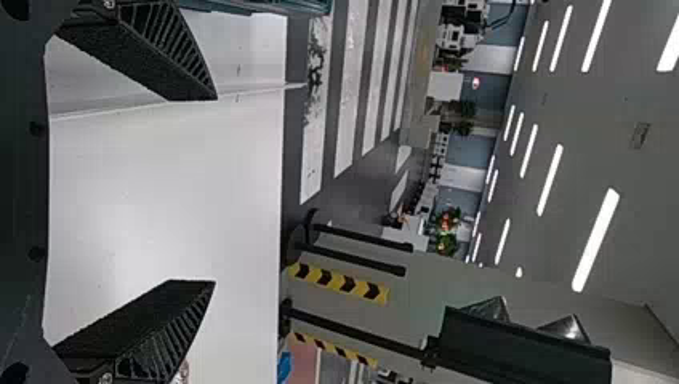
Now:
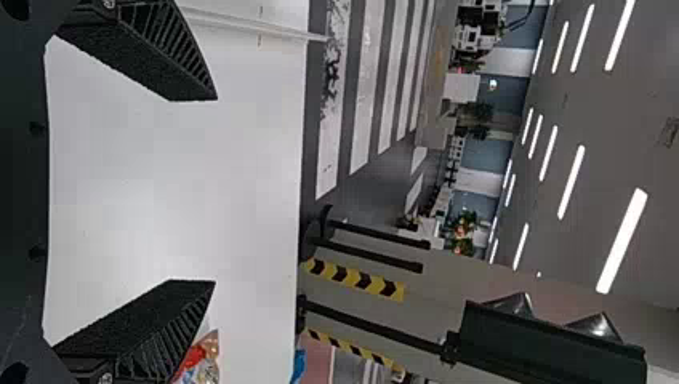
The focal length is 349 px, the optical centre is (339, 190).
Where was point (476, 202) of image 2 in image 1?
[460, 197]
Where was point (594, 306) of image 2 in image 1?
[568, 305]
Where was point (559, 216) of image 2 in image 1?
[538, 213]
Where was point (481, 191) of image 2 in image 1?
[464, 186]
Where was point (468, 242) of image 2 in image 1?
[452, 237]
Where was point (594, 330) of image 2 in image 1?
[566, 333]
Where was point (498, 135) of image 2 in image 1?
[482, 131]
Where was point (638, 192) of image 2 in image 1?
[610, 192]
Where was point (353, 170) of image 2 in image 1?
[337, 173]
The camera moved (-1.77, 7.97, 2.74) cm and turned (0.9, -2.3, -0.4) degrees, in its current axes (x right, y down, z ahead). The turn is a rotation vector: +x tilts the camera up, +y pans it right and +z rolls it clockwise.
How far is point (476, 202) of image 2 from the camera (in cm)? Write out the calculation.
In image 1: (460, 197)
Lens distortion: small
With the camera's turn undone = (460, 197) rotated by (-0.9, 2.3, 0.4) degrees = (476, 204)
Disparity in y = 204 − 202 = 2 px, too small to triangulate
Estimated depth ≈ 1418.4 cm
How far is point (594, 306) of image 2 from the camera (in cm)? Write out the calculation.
In image 1: (568, 305)
Lens distortion: small
With the camera's turn undone = (568, 305) rotated by (-0.9, 2.3, 0.4) degrees = (589, 316)
Disparity in y = 316 − 306 = 10 px
Pixels from centre = 316 − 190 = 126 px
Depth = (focal length × move down − pixels from centre × move ahead) / disparity = (349 × 7.97 − 126 × 2.74) / 10 = (2781.53 − 345.24) / 10 = 2436.29 / 10 = 243.6 cm
